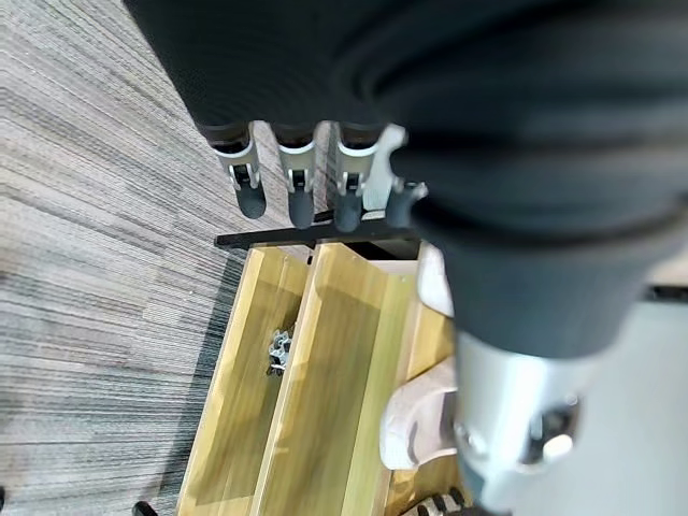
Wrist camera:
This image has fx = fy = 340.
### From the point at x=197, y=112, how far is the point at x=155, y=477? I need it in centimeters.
Around 75.3 centimeters, point to point.

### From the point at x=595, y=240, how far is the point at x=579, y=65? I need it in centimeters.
Around 2.2 centimeters, point to point.

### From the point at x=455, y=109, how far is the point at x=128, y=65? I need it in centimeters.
Around 70.8 centimeters, point to point.

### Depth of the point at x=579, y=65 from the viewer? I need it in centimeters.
Depth: 3.9 centimeters.

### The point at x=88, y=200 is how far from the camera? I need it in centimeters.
It's roughly 52.1 centimeters from the lens.

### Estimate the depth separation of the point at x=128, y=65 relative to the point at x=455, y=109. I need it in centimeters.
by 49.9 centimeters

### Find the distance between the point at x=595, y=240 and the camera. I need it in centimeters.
Somewhere near 4.6 centimeters.

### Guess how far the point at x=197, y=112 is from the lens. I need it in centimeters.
Its depth is about 8.4 centimeters.

